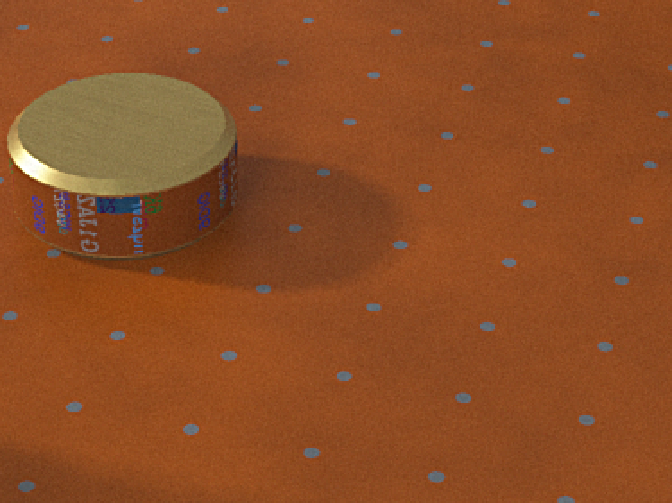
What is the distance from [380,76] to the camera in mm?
783

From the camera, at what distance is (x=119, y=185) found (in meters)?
0.648

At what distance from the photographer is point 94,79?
0.707m

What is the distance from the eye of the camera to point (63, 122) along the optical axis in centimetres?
68.1

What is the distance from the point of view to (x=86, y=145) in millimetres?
667

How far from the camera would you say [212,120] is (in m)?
0.683

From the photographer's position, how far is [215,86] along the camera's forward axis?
30.48 inches

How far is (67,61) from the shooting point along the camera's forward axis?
0.791 metres
